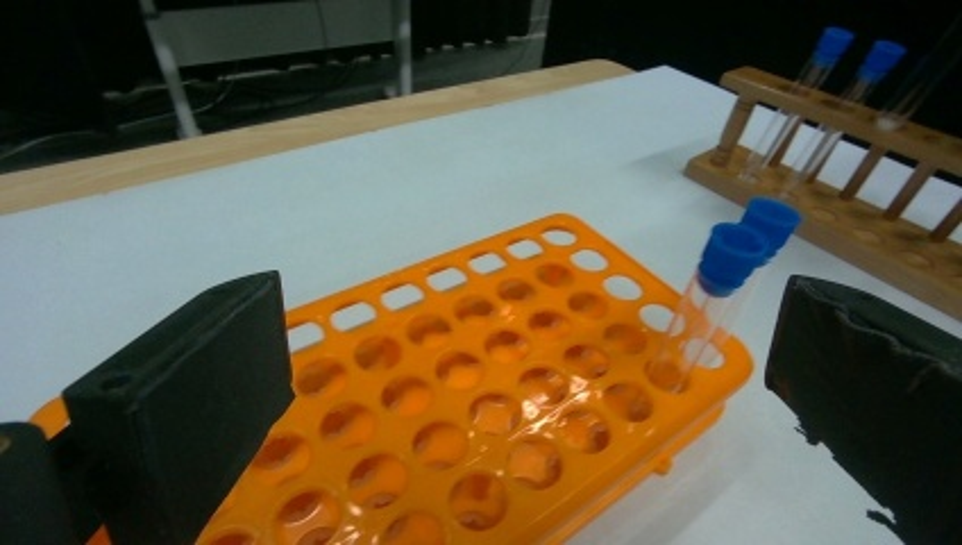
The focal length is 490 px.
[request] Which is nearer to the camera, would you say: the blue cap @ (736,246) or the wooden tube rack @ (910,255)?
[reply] blue cap
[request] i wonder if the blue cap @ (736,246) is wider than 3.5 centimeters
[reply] no
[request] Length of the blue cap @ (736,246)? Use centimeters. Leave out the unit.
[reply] 2.3
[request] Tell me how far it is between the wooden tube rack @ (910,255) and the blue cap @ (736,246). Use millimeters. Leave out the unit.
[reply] 271
